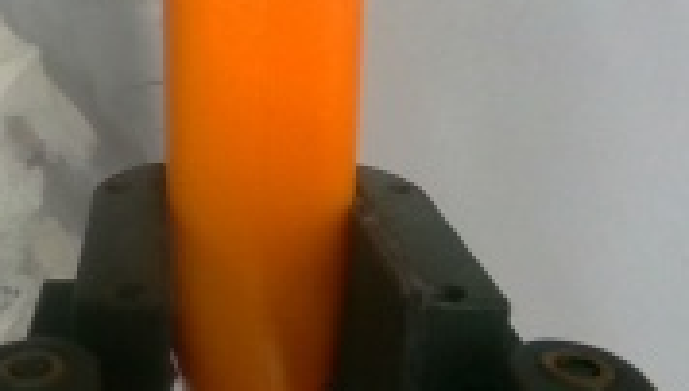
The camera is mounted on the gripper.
Measured from the camera, the closer of the spot at pixel <539, 269> and the spot at pixel <199, 327> is the spot at pixel <199, 327>.
By my estimate, the spot at pixel <458, 102> is 222mm from the camera.
From the camera's viewpoint, the farther of the spot at pixel <586, 330> and the spot at pixel <199, 199> is the spot at pixel <586, 330>.
The Euclidean distance from the spot at pixel <586, 330> to the spot at pixel <199, 199> measures 154mm.
From the camera's viewpoint, the farther of the spot at pixel <675, 358> and the spot at pixel <241, 230> is the spot at pixel <675, 358>.
